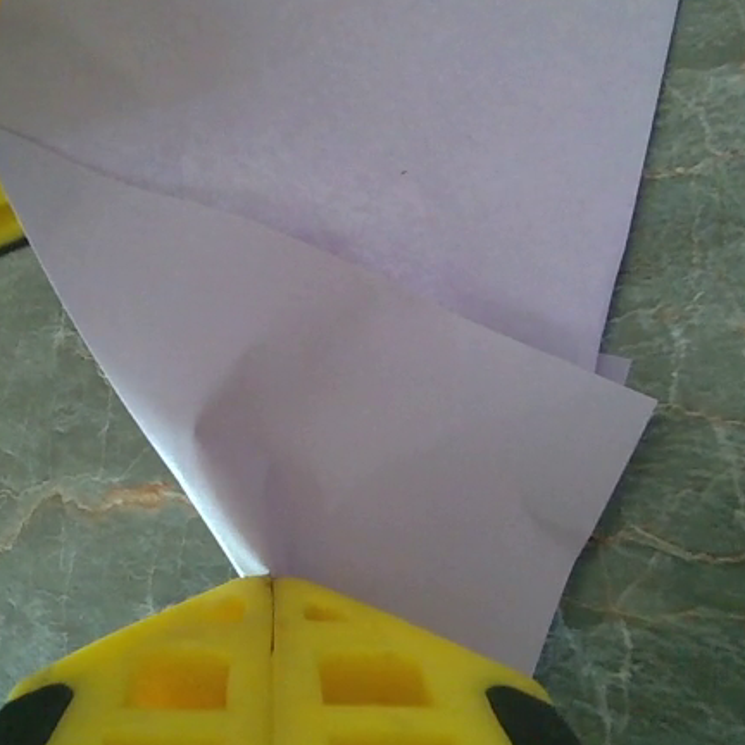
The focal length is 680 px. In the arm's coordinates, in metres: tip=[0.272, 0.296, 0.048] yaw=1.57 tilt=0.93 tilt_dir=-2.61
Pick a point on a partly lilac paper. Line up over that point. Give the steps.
Partly lilac paper: at (433, 114)
Where the gripper would land: (381, 603)
Error right in the image ≈ 0.021 m
Error up in the image ≈ 0.085 m
Image right, in the arm's axes = (cos(yaw), sin(yaw)) = (cos(1.57), sin(1.57)) = (0.001, 1.000)
Image up, in the arm's axes = (-sin(yaw), cos(yaw)) = (-1.000, 0.001)
Move = error right × image right + error up × image up = 0.021 × (0.001, 1.000) + 0.085 × (-1.000, 0.001) = (-0.085, 0.021) m
New position = tip + move = (0.272, 0.296) + (-0.085, 0.021) = (0.187, 0.317) m
Length of the move = √((-0.085)² + 0.021²) = 0.088 m
Lined up before moving (within 0.02 m)? 0.088 ≥ 0.02, so no
